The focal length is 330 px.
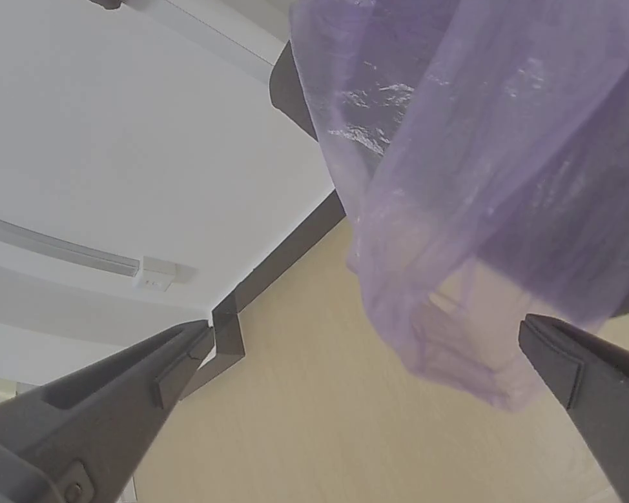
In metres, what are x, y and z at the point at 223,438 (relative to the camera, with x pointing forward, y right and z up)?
(1.068, -0.299, -0.617)

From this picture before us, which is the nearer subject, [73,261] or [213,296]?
[73,261]

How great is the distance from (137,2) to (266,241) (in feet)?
2.072

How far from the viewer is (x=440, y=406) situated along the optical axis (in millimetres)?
569

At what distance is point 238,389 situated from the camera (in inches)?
41.01

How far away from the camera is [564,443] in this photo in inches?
15.81

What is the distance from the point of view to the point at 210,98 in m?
0.504

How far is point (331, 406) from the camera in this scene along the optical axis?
75.8 cm

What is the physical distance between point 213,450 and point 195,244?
769mm

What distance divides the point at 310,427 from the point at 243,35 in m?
0.823

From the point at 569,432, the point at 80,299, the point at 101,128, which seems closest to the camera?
the point at 569,432

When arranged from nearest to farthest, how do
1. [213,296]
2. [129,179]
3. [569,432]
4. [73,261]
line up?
1. [569,432]
2. [129,179]
3. [73,261]
4. [213,296]

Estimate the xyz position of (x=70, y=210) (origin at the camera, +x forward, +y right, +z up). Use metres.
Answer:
(0.620, -0.504, 0.057)

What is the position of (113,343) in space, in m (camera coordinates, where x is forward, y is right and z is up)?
(0.836, -0.522, -0.260)

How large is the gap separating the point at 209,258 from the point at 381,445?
573 millimetres

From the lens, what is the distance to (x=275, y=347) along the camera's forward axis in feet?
3.081

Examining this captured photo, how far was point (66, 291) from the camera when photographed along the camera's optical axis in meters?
0.789

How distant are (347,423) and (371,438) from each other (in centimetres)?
6.7

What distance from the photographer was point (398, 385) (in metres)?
0.639

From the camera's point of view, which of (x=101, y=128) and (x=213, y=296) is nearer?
(x=101, y=128)

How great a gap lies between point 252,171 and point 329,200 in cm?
18.9

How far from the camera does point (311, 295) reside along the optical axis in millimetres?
863

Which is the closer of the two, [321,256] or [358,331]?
[358,331]
